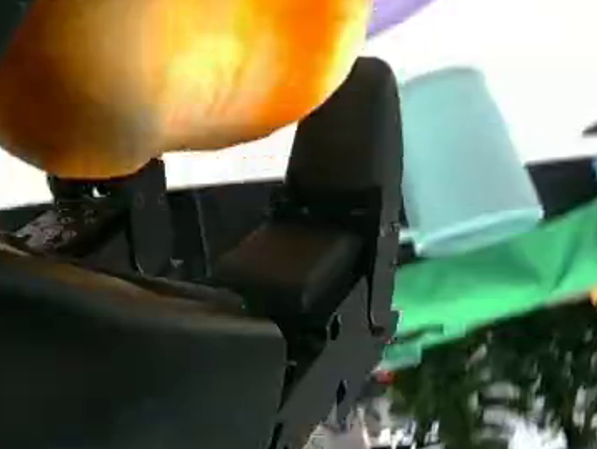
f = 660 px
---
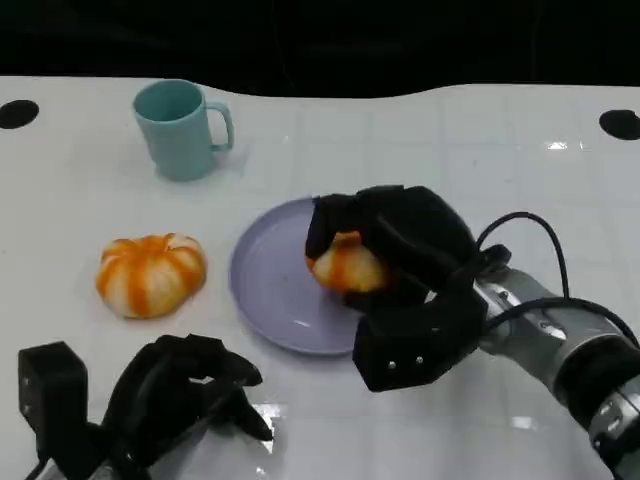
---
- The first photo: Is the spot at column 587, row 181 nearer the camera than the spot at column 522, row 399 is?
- Yes
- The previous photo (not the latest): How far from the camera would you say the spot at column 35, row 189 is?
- The depth at the spot at column 35, row 189 is 42.8 cm.
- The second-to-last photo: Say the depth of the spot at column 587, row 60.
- The z-distance from the camera to the spot at column 587, row 60 is 41.4 cm.
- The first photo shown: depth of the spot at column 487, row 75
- The camera is separated from the spot at column 487, row 75 by 40.6 cm.
